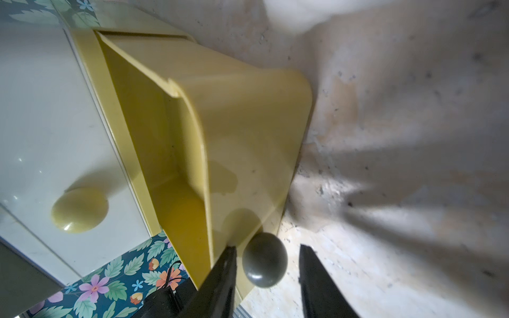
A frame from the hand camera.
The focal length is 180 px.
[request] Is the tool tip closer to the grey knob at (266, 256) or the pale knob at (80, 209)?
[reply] Looks like the grey knob.
